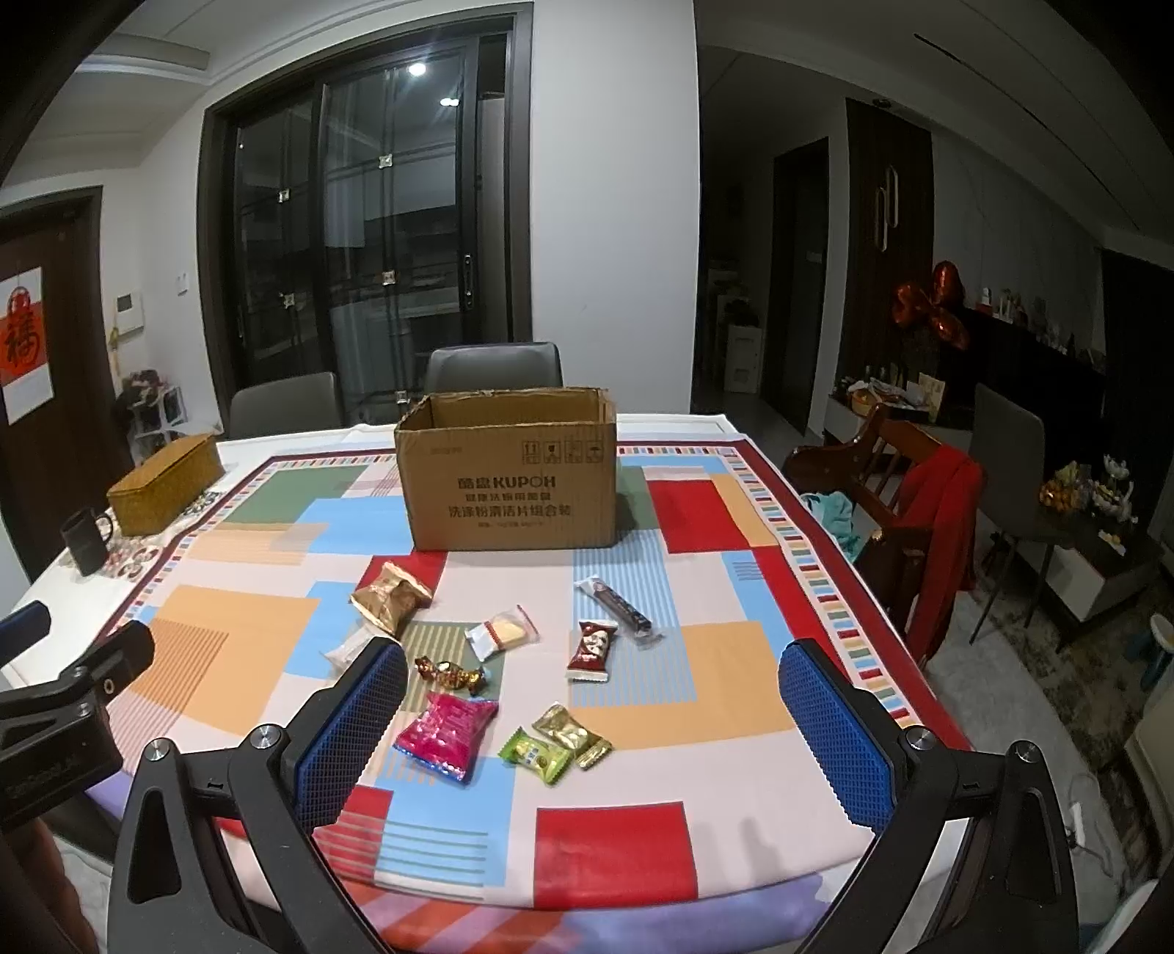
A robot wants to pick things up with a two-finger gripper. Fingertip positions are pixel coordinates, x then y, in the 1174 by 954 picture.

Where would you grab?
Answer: [[410, 662], [492, 691]]

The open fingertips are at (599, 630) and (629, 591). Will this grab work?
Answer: No

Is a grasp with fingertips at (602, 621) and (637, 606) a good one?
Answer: Yes

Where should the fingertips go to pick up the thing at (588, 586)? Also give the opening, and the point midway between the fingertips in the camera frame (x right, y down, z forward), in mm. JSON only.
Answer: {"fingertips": [[588, 619], [630, 591]], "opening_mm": 57, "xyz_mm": [16, 95, 427]}

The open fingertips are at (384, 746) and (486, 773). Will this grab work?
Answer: Yes

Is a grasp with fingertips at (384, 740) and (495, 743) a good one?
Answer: Yes

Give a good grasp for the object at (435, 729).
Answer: [[406, 724], [493, 754]]

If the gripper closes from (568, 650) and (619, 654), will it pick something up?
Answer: Yes

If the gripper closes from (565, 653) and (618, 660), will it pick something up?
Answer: Yes

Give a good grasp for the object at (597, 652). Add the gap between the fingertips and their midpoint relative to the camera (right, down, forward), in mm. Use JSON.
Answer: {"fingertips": [[568, 648], [619, 655]], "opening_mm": 45, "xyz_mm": [0, 125, 374]}

